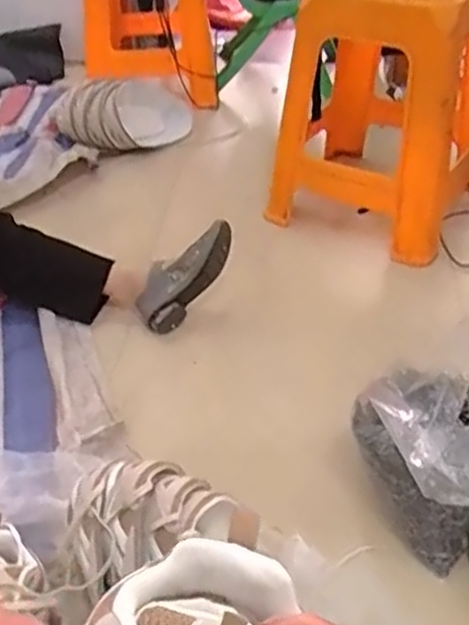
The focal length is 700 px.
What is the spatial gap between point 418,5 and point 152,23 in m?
1.308

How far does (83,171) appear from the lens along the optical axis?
1728 mm

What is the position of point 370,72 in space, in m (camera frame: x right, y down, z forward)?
(0.318, -0.563, 1.658)

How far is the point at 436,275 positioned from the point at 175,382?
1.867 ft

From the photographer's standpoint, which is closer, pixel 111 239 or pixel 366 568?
pixel 366 568

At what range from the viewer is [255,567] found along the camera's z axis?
35.2cm

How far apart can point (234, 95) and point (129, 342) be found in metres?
1.369

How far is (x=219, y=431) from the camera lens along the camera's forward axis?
1.088 metres

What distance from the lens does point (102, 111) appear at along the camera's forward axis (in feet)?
5.886

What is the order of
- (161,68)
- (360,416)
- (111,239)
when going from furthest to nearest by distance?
(161,68) > (111,239) > (360,416)

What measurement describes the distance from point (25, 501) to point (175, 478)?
0.744 feet

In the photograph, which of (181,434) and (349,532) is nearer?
(349,532)

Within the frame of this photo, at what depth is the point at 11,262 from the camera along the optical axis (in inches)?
49.45

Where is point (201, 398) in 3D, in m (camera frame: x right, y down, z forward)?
(-0.054, 0.140, 1.143)

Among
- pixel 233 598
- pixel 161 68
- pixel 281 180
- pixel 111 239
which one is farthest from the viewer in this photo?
pixel 161 68

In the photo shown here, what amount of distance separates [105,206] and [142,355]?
2.019 feet

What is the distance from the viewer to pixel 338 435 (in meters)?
1.060

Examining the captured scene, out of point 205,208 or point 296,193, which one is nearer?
point 296,193

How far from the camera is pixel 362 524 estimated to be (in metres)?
0.946

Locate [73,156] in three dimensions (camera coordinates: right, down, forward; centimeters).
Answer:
(-39.3, -38.1, 170.0)

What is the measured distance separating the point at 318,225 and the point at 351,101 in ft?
1.145

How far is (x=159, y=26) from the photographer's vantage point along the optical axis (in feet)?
7.598

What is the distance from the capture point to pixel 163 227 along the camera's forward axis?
1716mm
